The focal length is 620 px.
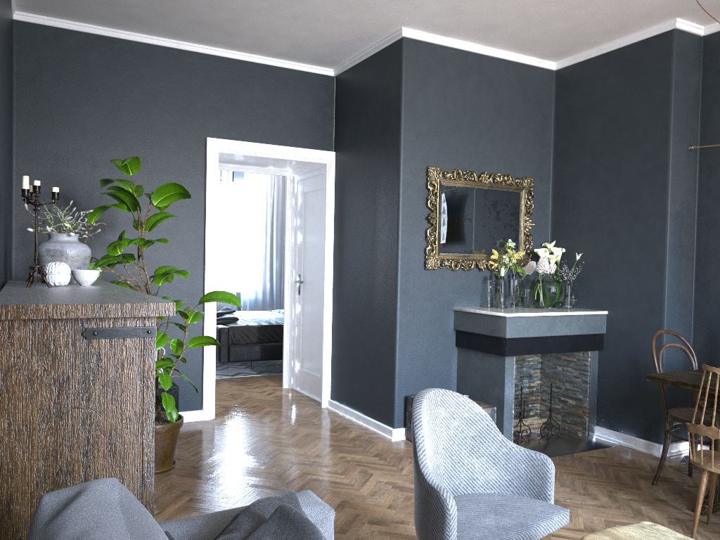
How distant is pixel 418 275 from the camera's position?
4.66 metres

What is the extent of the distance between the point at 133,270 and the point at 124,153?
89 cm

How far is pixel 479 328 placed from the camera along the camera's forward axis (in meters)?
4.55

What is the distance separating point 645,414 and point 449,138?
2463 millimetres

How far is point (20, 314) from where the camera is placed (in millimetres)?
1576

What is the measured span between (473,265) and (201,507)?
268 centimetres

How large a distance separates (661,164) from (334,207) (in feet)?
8.57

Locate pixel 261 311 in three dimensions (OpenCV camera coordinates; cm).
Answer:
(-134, 43, 850)

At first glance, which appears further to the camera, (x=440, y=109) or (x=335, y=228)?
(x=335, y=228)

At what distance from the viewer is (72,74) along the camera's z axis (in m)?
4.54

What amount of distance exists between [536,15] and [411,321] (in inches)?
90.2

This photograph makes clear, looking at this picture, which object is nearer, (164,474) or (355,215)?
(164,474)

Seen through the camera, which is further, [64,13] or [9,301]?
[64,13]

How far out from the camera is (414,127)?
4.60 m

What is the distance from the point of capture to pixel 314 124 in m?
5.46

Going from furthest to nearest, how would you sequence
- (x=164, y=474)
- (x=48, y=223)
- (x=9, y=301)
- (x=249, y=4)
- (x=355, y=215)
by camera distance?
(x=355, y=215) → (x=48, y=223) → (x=249, y=4) → (x=164, y=474) → (x=9, y=301)

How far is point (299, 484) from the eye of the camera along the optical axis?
11.9 ft

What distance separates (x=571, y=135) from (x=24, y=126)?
4150 millimetres

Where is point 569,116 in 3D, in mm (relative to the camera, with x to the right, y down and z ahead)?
(1713, -1335, 5087)

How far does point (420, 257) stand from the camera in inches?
184

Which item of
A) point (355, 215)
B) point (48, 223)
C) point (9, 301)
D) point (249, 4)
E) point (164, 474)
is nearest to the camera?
point (9, 301)

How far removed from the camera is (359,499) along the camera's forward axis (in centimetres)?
341

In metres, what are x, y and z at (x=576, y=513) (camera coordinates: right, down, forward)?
(1.14, 1.23, 3.28)
